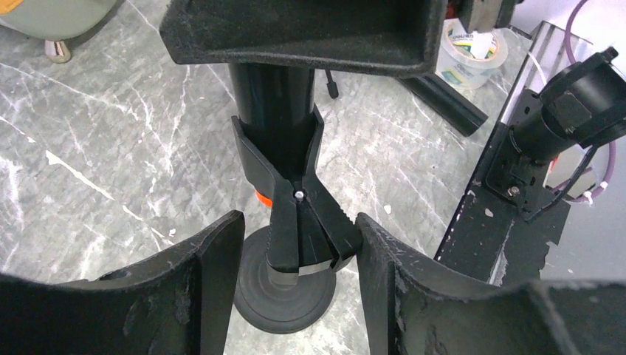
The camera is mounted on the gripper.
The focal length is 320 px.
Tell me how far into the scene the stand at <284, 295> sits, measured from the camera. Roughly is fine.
32 centimeters.
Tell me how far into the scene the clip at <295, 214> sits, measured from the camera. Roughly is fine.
13 centimeters.
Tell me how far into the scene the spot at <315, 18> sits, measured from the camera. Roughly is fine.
9 centimeters.
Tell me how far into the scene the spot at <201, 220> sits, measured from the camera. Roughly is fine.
35 centimeters.
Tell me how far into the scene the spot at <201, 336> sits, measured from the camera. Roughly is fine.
9 centimeters.
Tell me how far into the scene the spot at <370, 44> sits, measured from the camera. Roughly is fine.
9 centimeters.
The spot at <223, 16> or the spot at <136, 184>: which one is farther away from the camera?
The spot at <136, 184>.
